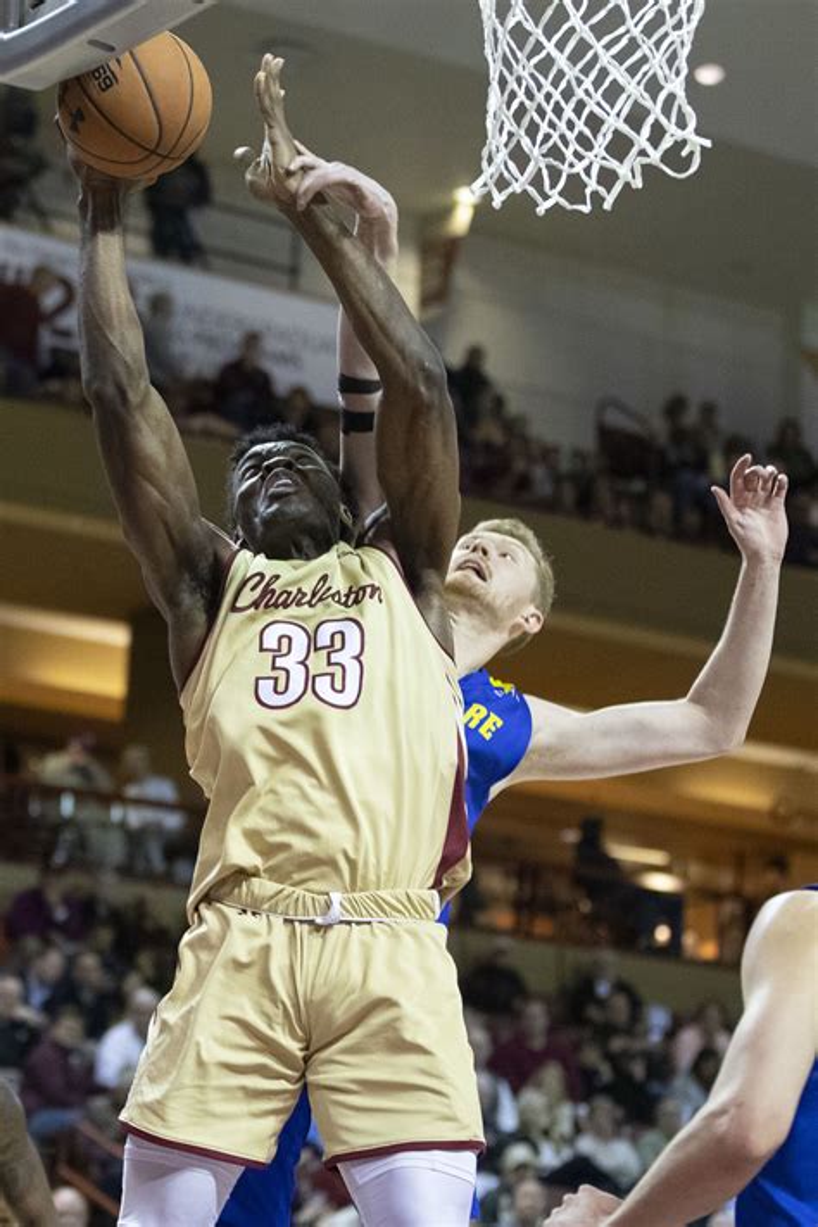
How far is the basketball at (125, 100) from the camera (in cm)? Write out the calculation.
Opposite edges: (69, 149), (210, 79)
Physical span ≈ 26.6 cm
Apparent span = sqrt((210 - 69)^2 + (149 - 79)^2) = 157 px
Focal length ≈ 2090 px
Distance = focal length * physical span / apparent span = 2090 * 26.6 / 157 = 354.1 cm
